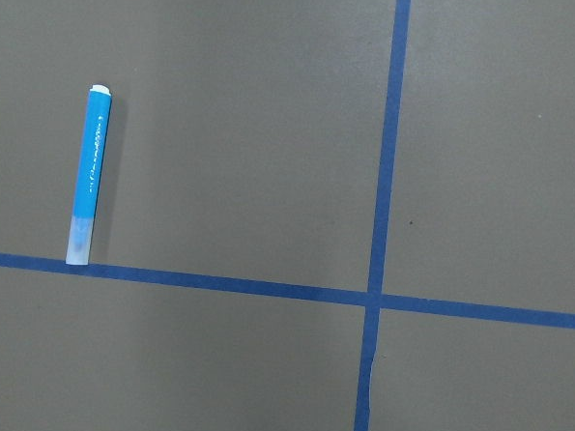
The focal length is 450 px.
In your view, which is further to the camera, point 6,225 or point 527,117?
point 6,225

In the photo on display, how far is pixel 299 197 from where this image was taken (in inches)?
12.78

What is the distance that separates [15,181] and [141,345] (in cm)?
16.0

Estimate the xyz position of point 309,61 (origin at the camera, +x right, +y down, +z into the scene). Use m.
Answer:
(0.016, -0.113, 0.328)

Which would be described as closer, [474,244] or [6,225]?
[474,244]

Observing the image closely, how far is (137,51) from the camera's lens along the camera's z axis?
1.107 ft

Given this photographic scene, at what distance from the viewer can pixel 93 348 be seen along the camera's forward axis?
330mm

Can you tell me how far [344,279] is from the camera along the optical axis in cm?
32.0

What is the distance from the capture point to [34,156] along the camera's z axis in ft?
1.114

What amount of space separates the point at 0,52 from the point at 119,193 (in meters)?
0.149

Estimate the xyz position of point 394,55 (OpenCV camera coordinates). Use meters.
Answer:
(0.077, -0.115, 0.323)

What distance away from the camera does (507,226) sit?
0.313 m

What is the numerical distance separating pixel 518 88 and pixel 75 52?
328mm

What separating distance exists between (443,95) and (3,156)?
1.095ft

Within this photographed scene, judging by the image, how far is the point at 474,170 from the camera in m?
0.316

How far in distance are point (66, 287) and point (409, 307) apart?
10.01 inches

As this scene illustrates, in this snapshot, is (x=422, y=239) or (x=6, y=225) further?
(x=6, y=225)

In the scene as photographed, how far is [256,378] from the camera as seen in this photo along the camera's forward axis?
1.053ft

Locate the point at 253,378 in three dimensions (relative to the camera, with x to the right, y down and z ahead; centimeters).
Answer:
(-2.4, 11.8, 32.1)

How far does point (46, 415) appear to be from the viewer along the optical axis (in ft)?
1.084

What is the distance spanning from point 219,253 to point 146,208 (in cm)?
6.5
